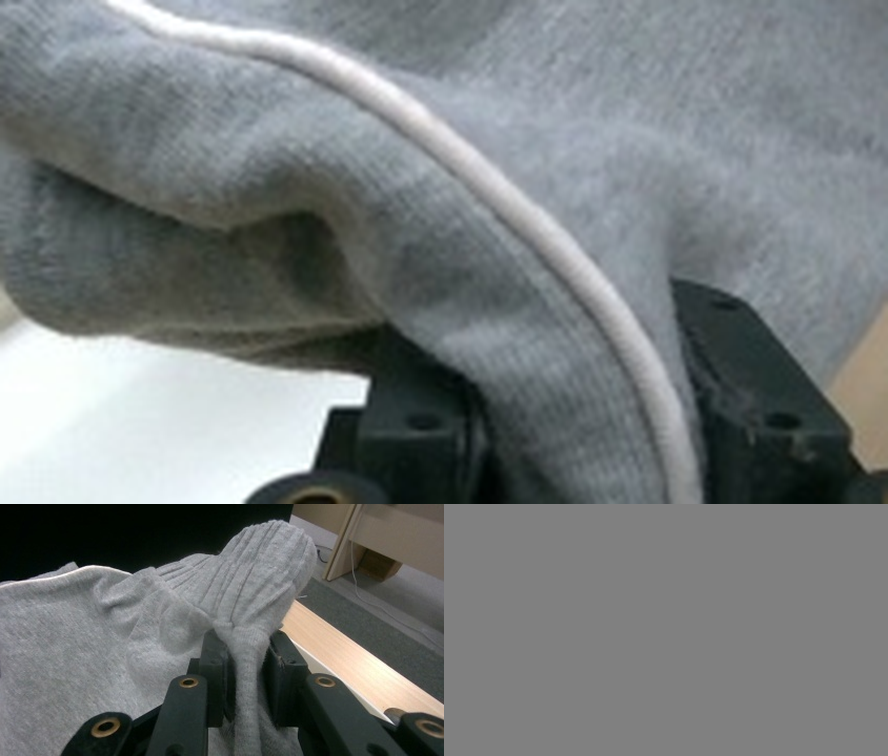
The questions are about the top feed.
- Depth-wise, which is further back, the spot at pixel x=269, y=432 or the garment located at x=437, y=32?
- The spot at pixel x=269, y=432.
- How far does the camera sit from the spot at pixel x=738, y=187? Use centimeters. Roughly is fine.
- 11 centimeters.
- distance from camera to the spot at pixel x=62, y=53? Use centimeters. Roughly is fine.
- 9 centimeters.
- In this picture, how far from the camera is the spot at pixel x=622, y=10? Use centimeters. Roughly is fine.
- 12 centimeters.
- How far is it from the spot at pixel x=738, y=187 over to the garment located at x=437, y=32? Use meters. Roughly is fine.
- 0.04 meters.
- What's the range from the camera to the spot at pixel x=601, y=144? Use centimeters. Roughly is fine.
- 9 centimeters.
